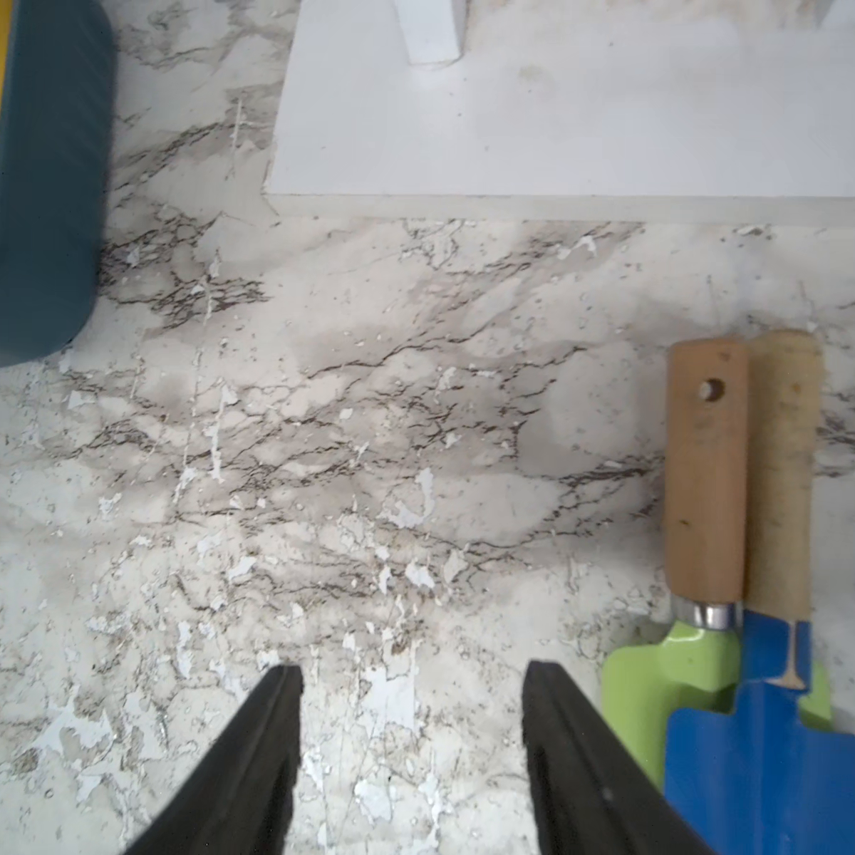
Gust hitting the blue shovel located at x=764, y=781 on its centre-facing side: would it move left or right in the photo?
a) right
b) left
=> a)
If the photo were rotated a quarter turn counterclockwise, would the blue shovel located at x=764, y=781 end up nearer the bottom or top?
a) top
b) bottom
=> a)
